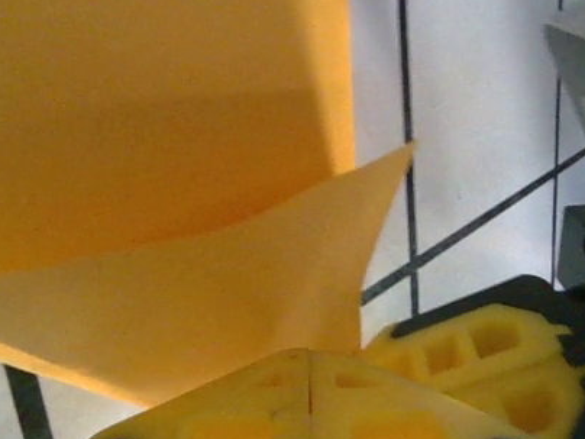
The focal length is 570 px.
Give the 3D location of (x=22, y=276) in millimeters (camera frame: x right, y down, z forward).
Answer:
(-38, 8, 81)

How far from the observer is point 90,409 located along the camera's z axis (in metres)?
0.094

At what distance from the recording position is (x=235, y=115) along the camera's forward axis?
104mm

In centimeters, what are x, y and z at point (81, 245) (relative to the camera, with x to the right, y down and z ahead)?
(-3.2, 0.4, 8.8)

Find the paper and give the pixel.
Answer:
(94,36)

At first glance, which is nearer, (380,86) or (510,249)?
(380,86)

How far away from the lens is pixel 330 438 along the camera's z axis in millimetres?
67

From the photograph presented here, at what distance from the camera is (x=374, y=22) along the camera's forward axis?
127 mm

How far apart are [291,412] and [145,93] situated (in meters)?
0.052

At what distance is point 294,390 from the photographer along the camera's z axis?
79mm

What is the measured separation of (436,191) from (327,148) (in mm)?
49

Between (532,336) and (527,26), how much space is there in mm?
112

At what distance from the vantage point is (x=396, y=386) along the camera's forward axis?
0.260 ft

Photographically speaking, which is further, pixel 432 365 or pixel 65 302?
pixel 432 365

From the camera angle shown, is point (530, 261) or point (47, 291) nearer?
point (47, 291)

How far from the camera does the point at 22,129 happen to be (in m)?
0.078

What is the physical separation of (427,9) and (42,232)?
4.20 inches

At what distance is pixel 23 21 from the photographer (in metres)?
0.075
